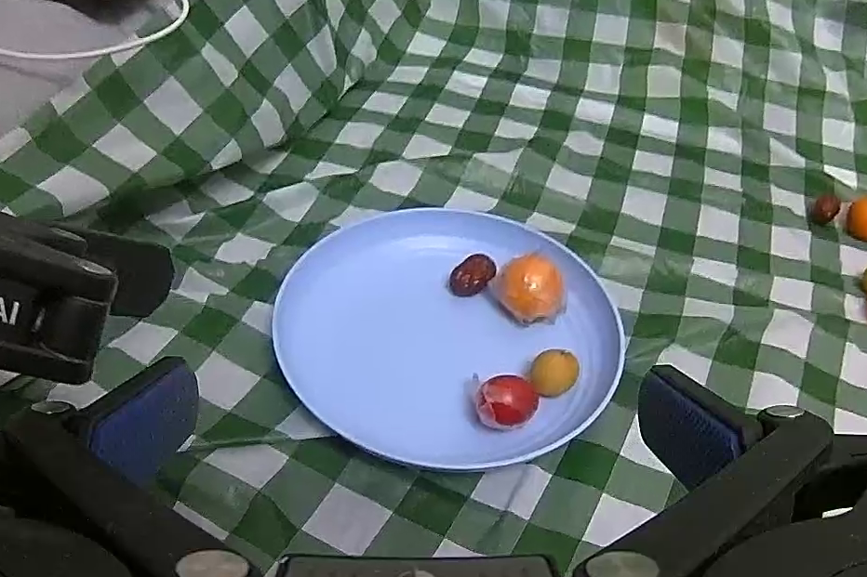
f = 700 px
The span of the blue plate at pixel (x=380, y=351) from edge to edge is 7.7 inches.
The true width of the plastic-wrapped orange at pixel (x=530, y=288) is 1.6 inches.
